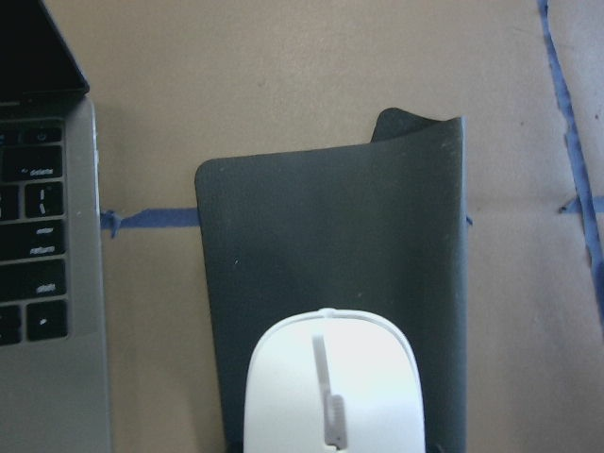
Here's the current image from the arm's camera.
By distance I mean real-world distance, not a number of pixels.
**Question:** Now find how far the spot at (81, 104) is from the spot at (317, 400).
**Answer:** 0.183 m

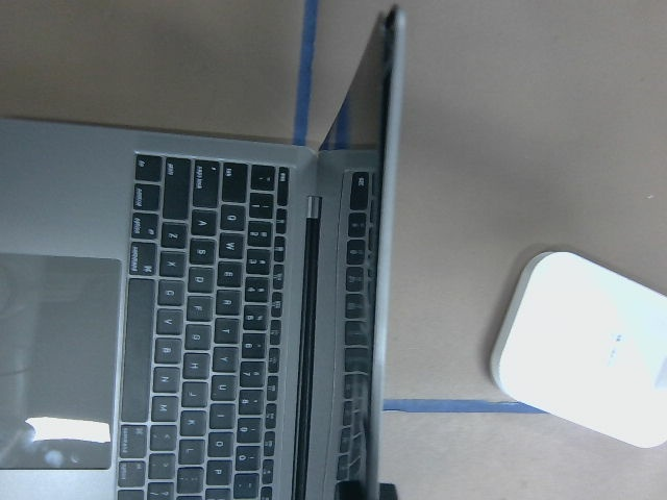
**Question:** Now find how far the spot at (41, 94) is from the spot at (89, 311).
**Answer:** 0.147 m

